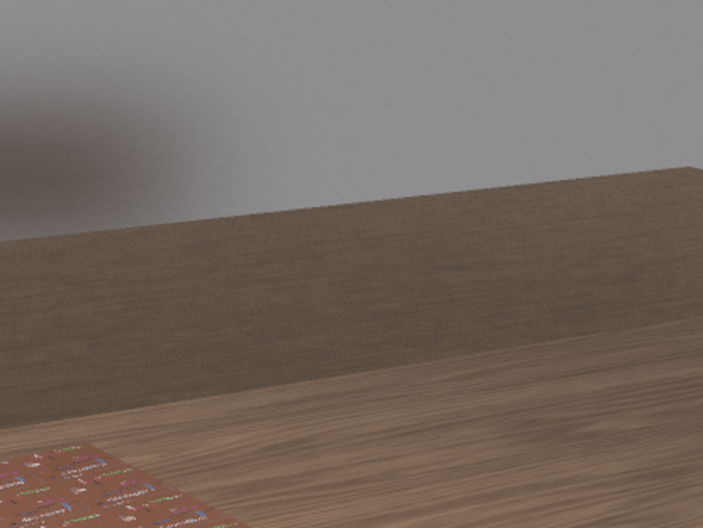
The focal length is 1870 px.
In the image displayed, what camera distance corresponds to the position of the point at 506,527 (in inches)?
44.22

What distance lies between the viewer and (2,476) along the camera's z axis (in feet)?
3.820

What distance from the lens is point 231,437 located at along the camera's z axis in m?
1.282

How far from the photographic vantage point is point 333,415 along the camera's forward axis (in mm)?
1333

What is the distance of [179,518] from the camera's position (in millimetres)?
1097
